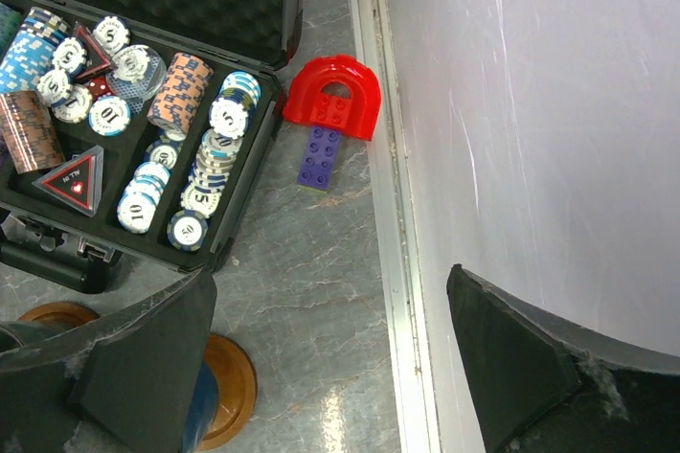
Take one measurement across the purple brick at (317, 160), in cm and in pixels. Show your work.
True size: about 6.4 cm
Edge pixels: (311, 187), (326, 129)
Size in the image = sqrt((326 - 311)^2 + (187 - 129)^2) = 60 px
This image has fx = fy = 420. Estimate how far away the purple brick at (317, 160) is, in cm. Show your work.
Distance from the camera = focal length * true size / size in the image = 420 * 6.4 / 60 = 44.8 cm
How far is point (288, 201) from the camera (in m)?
0.44
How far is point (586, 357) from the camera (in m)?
0.07
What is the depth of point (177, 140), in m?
0.41
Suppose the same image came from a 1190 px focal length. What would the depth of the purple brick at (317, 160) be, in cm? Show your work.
Distance from the camera = focal length * true size / size in the image = 1190 * 6.4 / 60 = 126.9 cm
